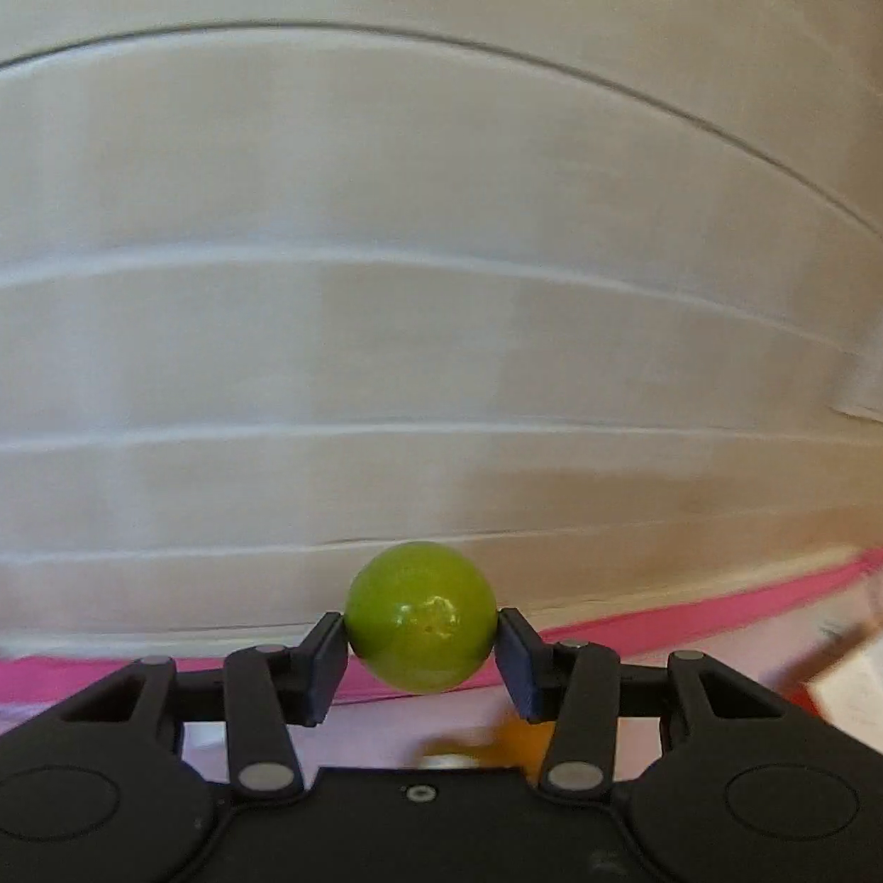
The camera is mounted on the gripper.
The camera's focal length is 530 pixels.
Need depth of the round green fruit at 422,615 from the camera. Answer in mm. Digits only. 132
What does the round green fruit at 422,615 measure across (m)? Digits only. 0.040
